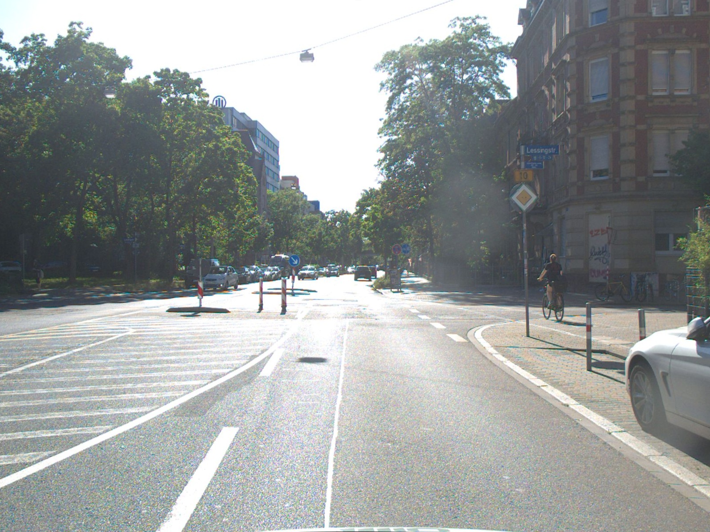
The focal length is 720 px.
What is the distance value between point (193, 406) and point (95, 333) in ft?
27.3

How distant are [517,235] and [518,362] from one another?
43275mm

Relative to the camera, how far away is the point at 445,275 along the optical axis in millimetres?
44787

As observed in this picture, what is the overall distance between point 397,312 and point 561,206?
18761mm

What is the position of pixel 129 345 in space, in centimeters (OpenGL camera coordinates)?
(-404, -136, -1288)

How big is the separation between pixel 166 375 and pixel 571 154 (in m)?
29.8

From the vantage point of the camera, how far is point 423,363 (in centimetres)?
1092

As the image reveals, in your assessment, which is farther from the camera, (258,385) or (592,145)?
(592,145)

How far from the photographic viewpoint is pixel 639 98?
33.1m

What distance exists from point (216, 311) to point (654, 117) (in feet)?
74.0

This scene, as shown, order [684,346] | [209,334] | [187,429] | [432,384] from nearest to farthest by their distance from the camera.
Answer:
1. [684,346]
2. [187,429]
3. [432,384]
4. [209,334]

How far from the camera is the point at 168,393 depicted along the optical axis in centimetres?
827

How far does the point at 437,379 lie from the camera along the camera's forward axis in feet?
31.3

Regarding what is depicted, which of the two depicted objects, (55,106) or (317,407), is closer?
(317,407)

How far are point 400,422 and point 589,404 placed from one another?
7.88 ft

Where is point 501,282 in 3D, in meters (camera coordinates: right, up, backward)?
(8.61, -0.92, -42.05)

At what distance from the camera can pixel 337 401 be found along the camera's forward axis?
7.94 metres

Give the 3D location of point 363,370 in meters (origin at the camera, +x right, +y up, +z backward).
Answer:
(0.12, -1.41, -10.09)

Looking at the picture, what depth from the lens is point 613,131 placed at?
33.7 m

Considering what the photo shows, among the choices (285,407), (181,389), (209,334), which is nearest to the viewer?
(285,407)

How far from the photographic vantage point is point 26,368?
9.96 metres

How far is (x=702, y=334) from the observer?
5.83m

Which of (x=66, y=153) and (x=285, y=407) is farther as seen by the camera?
(x=66, y=153)
